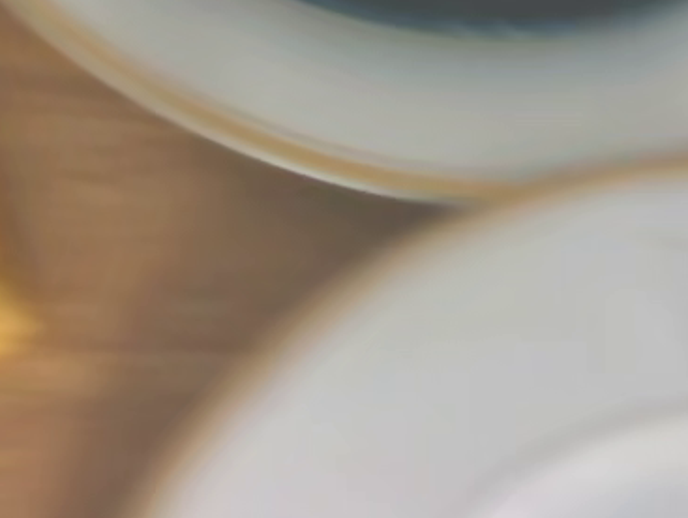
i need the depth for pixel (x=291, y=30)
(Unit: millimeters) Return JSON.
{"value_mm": 214}

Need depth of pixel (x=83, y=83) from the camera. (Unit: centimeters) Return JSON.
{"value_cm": 22.9}

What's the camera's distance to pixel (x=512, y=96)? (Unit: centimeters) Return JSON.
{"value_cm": 21.3}

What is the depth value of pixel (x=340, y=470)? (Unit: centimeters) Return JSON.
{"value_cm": 20.5}

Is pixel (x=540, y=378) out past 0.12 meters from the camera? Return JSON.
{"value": true}

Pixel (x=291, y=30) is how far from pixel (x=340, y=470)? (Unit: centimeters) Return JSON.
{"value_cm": 8.3}

